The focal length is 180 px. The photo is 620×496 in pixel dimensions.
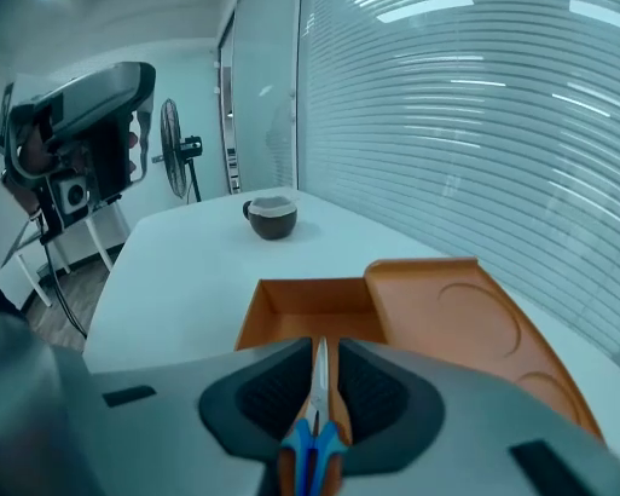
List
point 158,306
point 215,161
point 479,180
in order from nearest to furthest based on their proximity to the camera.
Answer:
point 158,306
point 479,180
point 215,161

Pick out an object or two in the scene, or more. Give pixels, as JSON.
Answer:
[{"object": "blue-handled steel scissors", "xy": [316, 424]}]

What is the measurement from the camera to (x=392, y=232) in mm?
418

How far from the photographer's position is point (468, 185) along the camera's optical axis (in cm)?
26.6

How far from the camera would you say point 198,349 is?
0.539 feet

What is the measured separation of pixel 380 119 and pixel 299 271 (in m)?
0.414

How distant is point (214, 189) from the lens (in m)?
2.115

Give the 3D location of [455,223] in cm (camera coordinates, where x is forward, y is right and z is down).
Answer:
(31.4, 30.2, -5.3)

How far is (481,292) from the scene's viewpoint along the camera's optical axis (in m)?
0.134

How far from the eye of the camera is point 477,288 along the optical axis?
138mm

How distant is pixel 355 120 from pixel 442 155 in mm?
265

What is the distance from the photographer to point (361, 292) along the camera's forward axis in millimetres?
183

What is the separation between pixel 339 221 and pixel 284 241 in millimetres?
167

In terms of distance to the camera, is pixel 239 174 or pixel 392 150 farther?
pixel 239 174

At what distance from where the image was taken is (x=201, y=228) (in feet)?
1.423

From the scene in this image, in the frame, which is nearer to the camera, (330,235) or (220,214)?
(330,235)

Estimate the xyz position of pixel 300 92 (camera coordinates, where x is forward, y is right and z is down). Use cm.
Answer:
(57.0, -4.5, -58.9)

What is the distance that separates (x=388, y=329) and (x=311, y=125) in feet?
2.300
